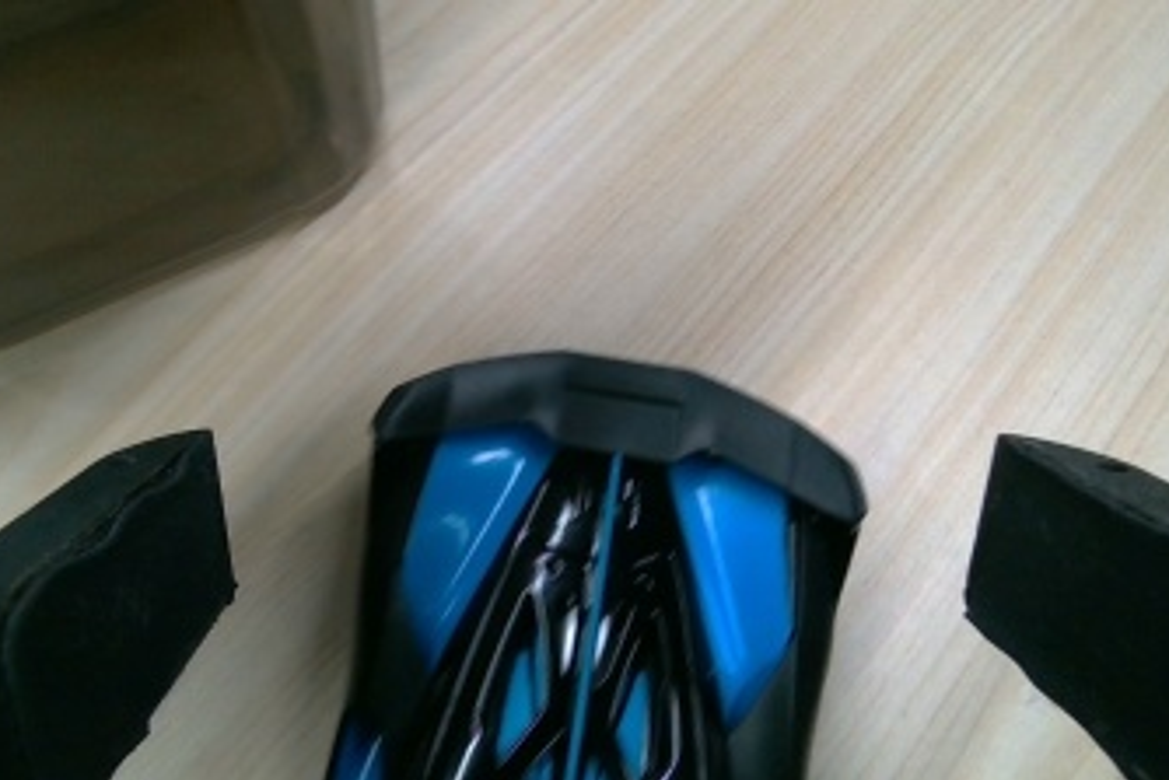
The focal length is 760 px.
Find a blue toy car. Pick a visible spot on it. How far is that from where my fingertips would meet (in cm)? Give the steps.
Where the fingertips would meet: pixel (592, 470), depth ≈ 11.4 cm
Blue toy car: pixel (614, 515), depth ≈ 10.4 cm
Ahead = object depth − fingertip depth = 10.4 − 11.4 = -1.0 cm
Right of the fingertips ≈ 0.2 cm
Down from the fingertips ≈ 0.6 cm
Distance = √(ahead² + right² + down²) = √((-1.0)² + 0.2² + 0.6²) = 1.2 cm
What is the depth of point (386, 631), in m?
0.102
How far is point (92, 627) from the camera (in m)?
0.067
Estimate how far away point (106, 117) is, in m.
0.169
